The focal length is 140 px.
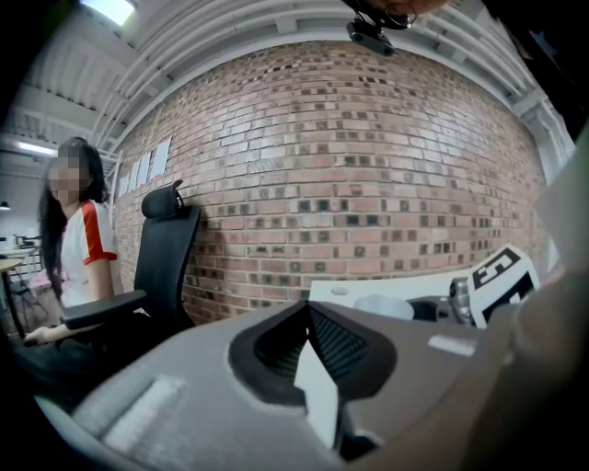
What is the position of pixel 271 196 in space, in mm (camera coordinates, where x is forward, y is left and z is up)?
(527, 106, 140)

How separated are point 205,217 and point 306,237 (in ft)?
1.569

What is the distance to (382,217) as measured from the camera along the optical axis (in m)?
0.463

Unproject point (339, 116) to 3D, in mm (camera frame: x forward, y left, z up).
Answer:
(476, -175, 494)

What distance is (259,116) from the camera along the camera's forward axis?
0.530 meters

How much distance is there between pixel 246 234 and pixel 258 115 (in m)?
0.567

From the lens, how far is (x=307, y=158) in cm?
50.2

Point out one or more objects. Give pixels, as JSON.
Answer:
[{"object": "black office chair", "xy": [166, 258]}]

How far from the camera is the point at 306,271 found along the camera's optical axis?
510 millimetres

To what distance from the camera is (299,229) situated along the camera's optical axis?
1.681 ft

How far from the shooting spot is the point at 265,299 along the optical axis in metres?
0.539

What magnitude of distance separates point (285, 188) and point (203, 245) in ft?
1.538

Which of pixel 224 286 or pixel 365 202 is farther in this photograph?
pixel 224 286

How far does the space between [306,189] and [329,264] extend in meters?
0.296

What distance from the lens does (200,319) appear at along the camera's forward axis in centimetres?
60.5

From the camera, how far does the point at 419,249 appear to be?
43.9cm

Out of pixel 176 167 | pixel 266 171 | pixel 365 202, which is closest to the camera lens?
pixel 365 202

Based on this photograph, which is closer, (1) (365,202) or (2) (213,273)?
(1) (365,202)
